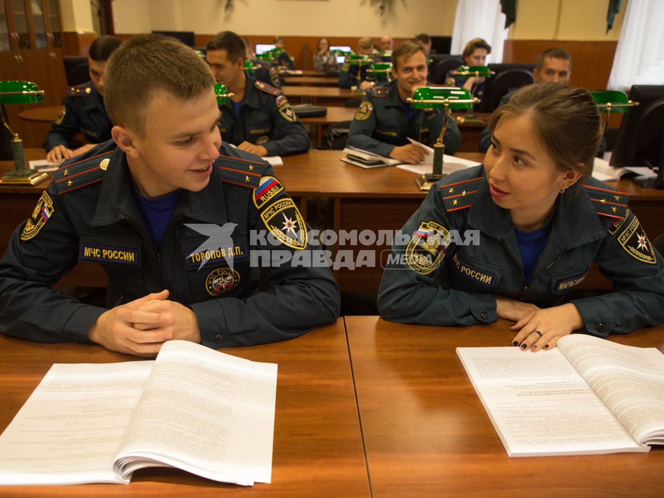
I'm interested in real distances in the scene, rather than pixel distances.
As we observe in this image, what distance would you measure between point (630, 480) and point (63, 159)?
2528mm

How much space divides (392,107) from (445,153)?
0.43m

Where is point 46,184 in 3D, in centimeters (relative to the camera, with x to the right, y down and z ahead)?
(-119, -27, 210)

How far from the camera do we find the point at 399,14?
10138 millimetres

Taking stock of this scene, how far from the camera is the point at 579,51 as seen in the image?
5.63m

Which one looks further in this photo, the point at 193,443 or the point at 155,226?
the point at 155,226

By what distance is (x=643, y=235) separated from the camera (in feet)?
4.07

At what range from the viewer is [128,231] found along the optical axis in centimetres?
115

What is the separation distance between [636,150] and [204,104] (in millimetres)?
1909

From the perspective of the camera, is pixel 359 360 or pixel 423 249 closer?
pixel 359 360

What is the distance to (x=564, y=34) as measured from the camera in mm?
5830

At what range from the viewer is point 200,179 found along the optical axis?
1.08 metres

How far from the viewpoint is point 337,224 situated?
2.19 m

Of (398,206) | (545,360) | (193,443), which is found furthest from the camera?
(398,206)

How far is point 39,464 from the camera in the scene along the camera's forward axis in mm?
689

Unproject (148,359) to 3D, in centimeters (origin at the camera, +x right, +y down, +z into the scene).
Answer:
(-34, 21, 94)

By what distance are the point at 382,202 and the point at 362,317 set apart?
1067mm

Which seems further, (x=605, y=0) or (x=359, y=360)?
(x=605, y=0)

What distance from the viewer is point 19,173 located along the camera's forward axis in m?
2.08

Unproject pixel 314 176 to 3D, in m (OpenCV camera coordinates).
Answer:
(-0.08, -0.33, 2.33)

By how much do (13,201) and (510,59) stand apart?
596 cm

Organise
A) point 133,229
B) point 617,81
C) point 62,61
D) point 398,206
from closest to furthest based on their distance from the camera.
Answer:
1. point 133,229
2. point 398,206
3. point 617,81
4. point 62,61

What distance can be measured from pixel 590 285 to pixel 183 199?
199cm
